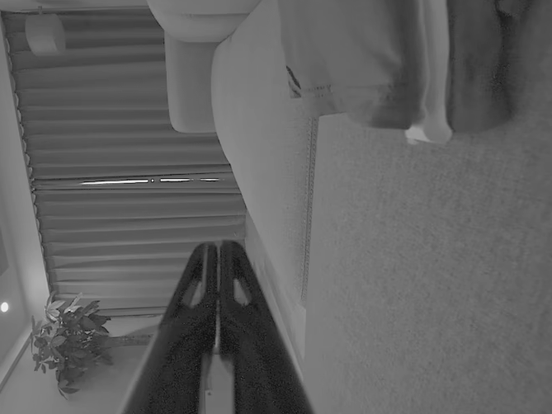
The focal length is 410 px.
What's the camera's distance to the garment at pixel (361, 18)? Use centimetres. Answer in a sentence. The distance from the camera to the garment at pixel (361, 18) comes out to 17 centimeters.
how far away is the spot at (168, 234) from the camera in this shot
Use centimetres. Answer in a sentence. The z-distance from the camera to the spot at (168, 234) is 392 centimeters.
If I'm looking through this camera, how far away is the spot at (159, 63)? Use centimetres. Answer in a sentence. Looking through the camera, the spot at (159, 63) is about 341 centimeters away.
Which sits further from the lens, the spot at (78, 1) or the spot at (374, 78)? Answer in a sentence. Comparing the spot at (78, 1) and the spot at (374, 78), the more distant object is the spot at (78, 1).
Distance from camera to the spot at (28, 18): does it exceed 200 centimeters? yes
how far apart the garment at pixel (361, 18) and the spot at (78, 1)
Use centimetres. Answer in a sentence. The actual distance between the garment at pixel (361, 18) and the spot at (78, 1) is close to 335 centimeters.
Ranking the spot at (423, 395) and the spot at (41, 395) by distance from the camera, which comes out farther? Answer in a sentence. For the spot at (423, 395) versus the spot at (41, 395), the deeper object is the spot at (41, 395).
